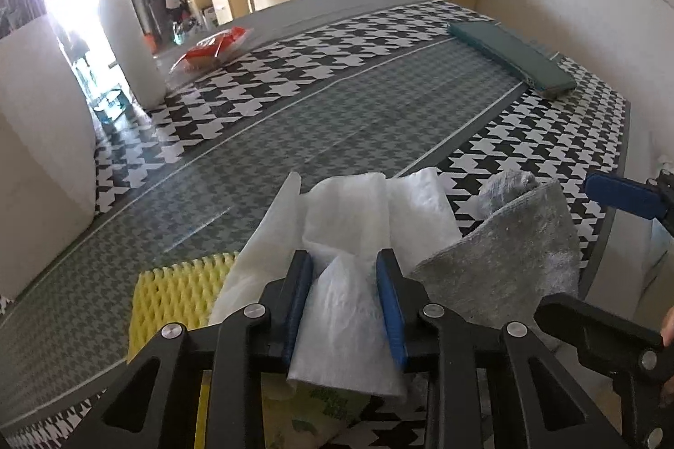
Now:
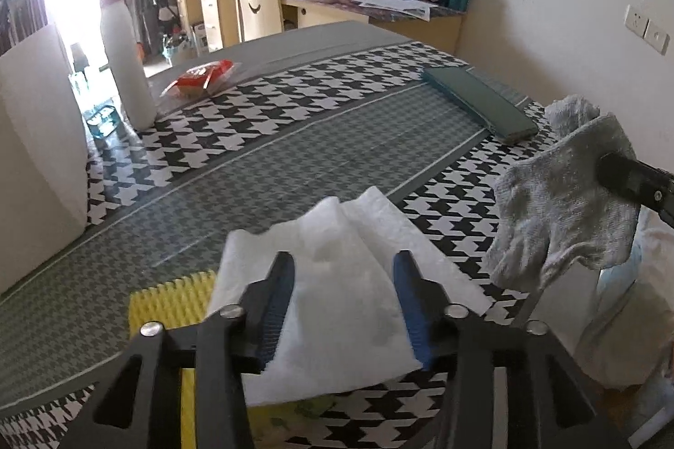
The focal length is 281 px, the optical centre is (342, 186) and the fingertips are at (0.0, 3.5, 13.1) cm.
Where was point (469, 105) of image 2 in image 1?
[504, 58]
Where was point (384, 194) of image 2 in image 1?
[426, 153]
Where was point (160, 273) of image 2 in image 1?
[172, 258]
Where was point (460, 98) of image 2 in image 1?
[493, 50]
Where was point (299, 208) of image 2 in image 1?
[329, 172]
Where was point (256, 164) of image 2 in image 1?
[277, 128]
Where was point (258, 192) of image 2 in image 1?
[281, 158]
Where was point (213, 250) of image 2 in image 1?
[232, 228]
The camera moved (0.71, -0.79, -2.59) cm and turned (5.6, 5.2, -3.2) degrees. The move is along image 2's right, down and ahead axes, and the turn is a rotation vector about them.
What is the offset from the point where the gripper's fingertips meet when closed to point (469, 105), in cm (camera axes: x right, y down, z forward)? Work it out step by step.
Same point in image 1: (504, 58)
Lens distortion: too large to triangulate
Depth: about 28.4 cm
Right of the camera: about 14.3 cm
Down from the camera: about -9.1 cm
From the fingertips = (right, down, depth) - fingertips = (14.3, -9.1, 28.4) - (0.0, 3.5, 13.1) = (14.3, -12.6, 15.3) cm
Would the fingertips close on that exact spot? no
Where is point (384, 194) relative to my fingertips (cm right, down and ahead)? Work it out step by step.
Same point in image 1: (426, 153)
Lens distortion: too large to triangulate
Depth: about 20.2 cm
Right of the camera = (x - centre x) * depth / focal length = (384 - 342) * 20.2 / 281 = 3.0 cm
Down from the camera = (y - centre y) * depth / focal length = (194 - 186) * 20.2 / 281 = 0.6 cm
From the fingertips = (right, down, depth) - fingertips = (3.0, 0.6, 20.2) - (0.0, 3.5, 13.1) = (3.0, -2.9, 7.1) cm
Would the fingertips close on that exact spot? no
